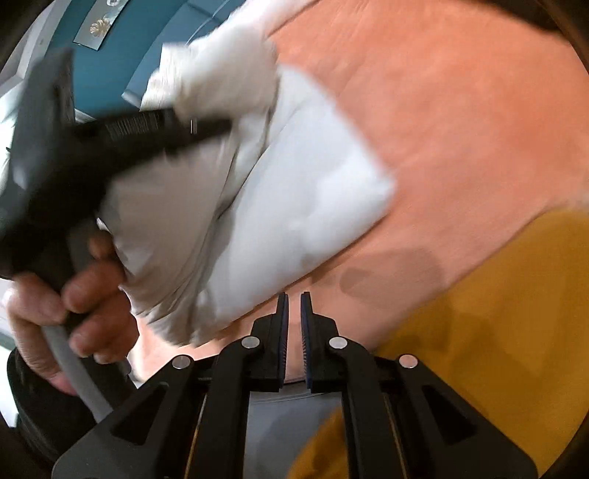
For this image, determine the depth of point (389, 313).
129 mm or so.
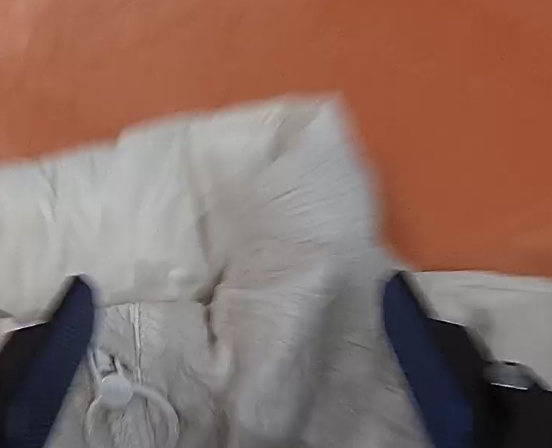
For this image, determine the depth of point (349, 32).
276 mm or so.
